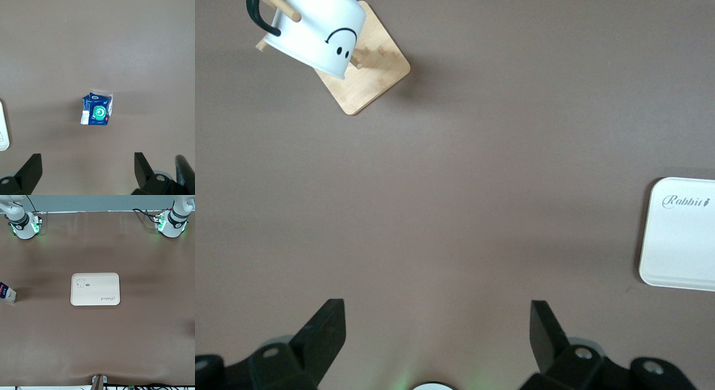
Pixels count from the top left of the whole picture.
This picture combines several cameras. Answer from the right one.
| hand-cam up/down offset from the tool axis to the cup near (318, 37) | 218 millimetres up |
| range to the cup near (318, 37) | 331 millimetres |
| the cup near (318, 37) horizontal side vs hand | left |
